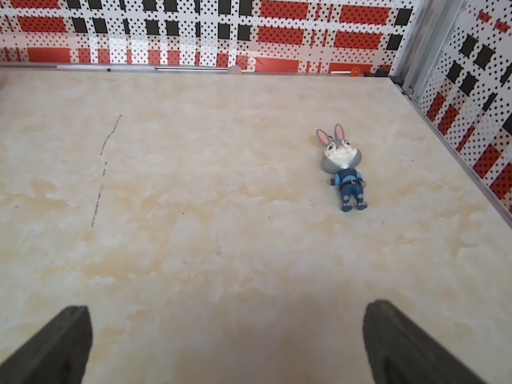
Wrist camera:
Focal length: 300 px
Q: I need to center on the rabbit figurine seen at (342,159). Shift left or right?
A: Right.
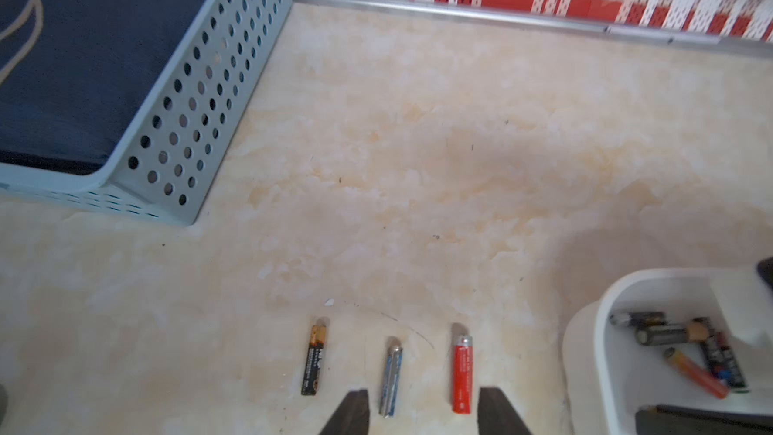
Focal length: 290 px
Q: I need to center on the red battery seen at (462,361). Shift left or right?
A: Right.
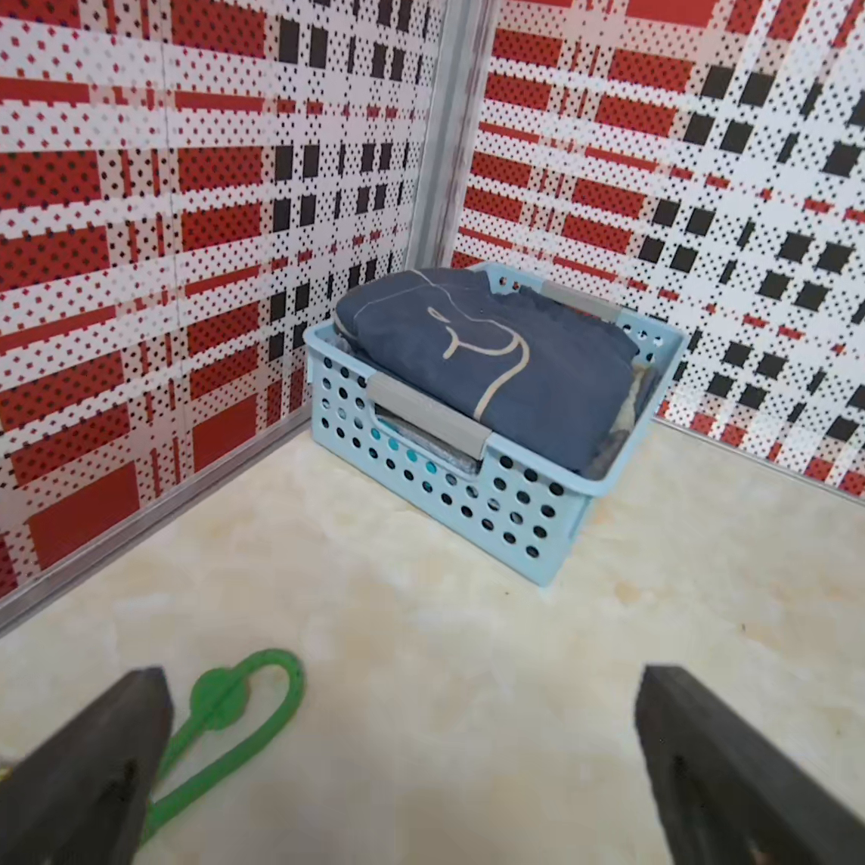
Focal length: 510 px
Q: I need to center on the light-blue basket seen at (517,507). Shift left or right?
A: Right.
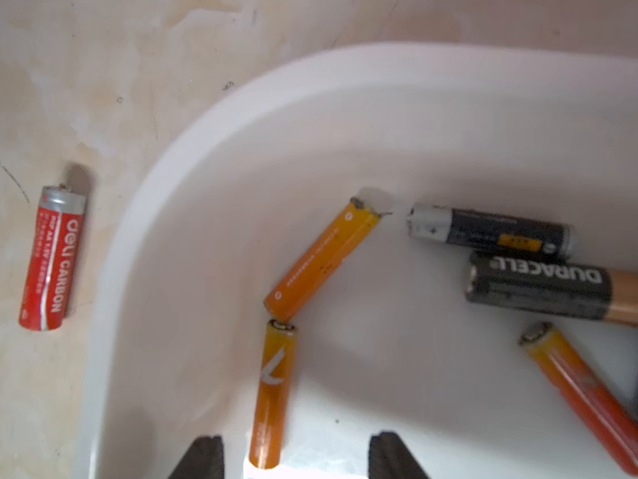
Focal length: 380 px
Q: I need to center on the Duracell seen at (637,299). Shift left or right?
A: Right.
